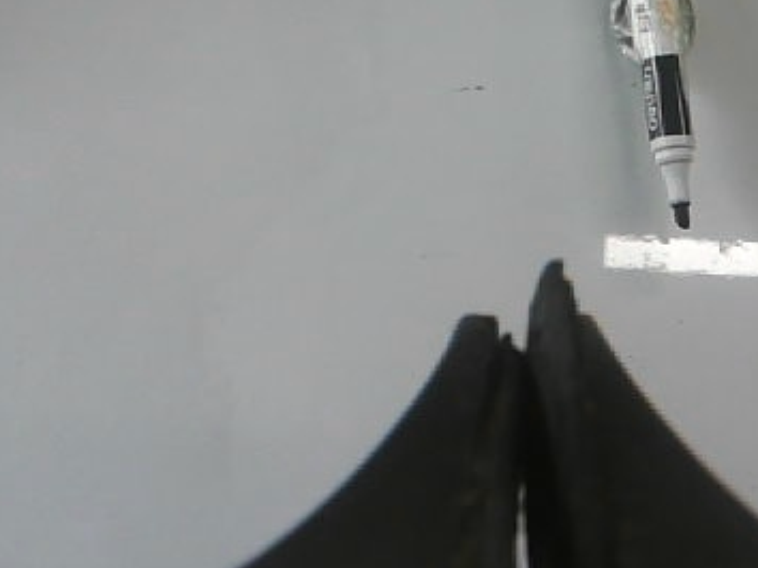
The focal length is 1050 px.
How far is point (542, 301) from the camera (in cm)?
13.9
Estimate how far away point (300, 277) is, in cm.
36.6
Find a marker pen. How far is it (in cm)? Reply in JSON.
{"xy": [656, 48], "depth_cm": 35.2}
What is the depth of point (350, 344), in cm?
36.3
